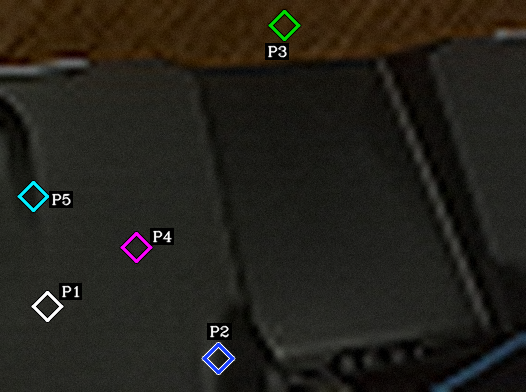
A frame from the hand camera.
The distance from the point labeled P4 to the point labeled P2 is 0.089m.
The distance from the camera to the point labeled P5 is 0.425m.
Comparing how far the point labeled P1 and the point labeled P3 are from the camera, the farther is the point labeled P3.
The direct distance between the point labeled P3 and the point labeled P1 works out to 0.548m.
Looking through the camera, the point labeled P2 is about 0.413m away.
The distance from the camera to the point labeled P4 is 0.431m.
